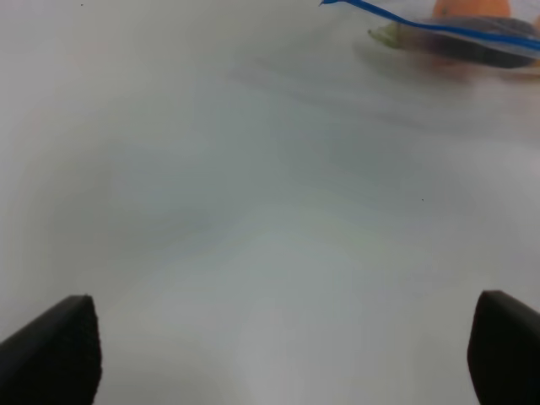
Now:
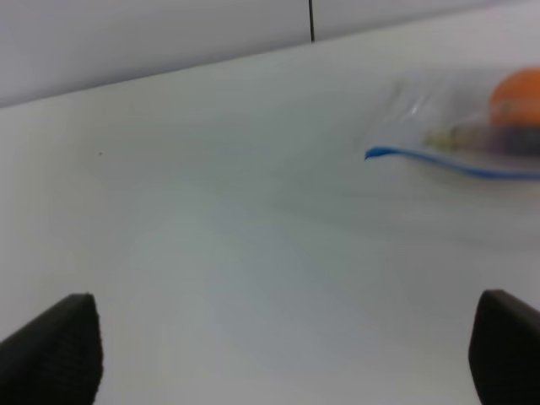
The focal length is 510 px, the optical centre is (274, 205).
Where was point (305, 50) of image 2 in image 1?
out of view
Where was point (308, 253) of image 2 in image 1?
[255, 102]
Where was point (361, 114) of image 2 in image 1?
[320, 16]
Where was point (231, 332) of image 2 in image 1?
[175, 148]
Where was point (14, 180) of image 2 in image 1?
out of view
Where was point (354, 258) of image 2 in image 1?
[296, 111]
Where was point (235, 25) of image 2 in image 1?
out of view
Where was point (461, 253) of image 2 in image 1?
[389, 120]
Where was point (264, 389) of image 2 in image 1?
[197, 191]
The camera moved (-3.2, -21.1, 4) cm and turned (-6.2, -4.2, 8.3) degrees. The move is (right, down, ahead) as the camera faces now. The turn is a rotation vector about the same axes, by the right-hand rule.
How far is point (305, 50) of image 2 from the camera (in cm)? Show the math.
Same point in image 1: out of view, so can't triangulate
Estimated depth ≈ 63.6 cm
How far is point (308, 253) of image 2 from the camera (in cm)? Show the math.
Same point in image 1: (255, 102)
Lens distortion: small
Corrected for the turn = (255, 102) rotated by (6.2, 4.2, -8.3) degrees = (273, 45)
Parallax in y = 45 - 253 = -208 px
Pixels from centre = 45 - 205 = -160 px
Depth = (focal length * move down - pixels from centre * move ahead) / parallax = (510 * (-21.1) - (-160) * 4) / (-208) = (-10761 - (-640)) / (-208) = -10121 / (-208) = 48.7 cm
